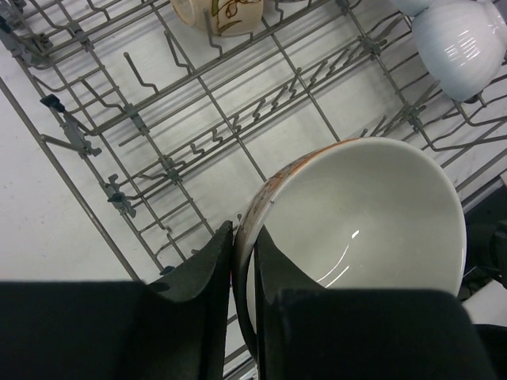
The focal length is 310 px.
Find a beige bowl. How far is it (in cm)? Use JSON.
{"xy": [233, 17], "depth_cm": 30.3}
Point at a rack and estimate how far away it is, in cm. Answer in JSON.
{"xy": [152, 132], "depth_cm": 38.7}
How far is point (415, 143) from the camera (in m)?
0.444
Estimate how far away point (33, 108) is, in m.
0.366
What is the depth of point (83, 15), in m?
0.377
